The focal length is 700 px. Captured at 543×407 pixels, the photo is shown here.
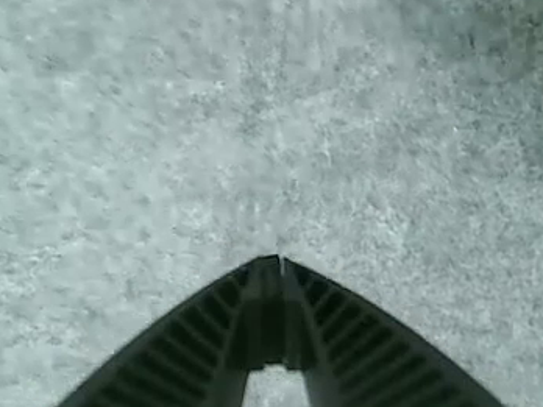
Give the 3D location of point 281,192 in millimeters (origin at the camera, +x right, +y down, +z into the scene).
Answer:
(3, -3, 219)

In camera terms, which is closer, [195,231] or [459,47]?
[459,47]

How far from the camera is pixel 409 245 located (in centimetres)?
21.4

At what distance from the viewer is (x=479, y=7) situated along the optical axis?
19.5 centimetres

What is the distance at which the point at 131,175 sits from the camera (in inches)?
8.99

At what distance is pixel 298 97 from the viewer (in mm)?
211

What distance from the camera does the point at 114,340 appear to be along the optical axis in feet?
0.80

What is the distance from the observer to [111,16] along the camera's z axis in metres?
0.22

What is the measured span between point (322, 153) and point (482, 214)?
0.05 meters

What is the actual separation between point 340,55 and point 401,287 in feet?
0.24

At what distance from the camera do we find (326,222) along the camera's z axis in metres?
0.22

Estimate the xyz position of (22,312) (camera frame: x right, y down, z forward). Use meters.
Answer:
(-0.084, 0.037, 0.249)

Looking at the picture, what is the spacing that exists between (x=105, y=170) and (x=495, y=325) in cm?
13.1

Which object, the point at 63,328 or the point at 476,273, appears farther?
the point at 63,328

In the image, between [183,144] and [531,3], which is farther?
[183,144]

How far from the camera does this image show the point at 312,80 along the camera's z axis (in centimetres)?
20.9

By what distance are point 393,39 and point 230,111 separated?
5.4cm

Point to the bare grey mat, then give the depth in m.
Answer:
(482,14), 0.195 m
